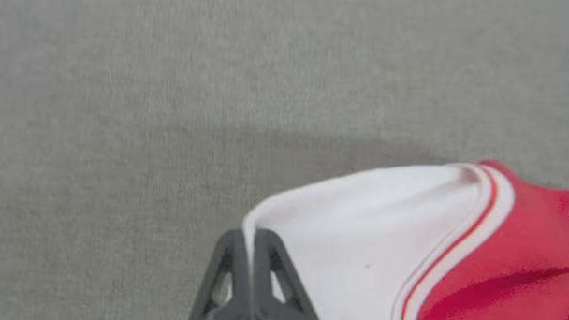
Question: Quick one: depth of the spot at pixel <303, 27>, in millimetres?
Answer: 282 millimetres from the camera.

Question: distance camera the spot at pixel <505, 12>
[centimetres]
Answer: 31.3 centimetres or so.

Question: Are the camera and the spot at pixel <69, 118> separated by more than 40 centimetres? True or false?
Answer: False.

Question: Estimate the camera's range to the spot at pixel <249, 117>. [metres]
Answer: The spot at pixel <249, 117> sits about 0.253 metres away.

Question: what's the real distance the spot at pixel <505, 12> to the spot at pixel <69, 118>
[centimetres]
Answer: About 28.1 centimetres, straight-line.

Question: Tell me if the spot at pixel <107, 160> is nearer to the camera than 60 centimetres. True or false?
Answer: True.

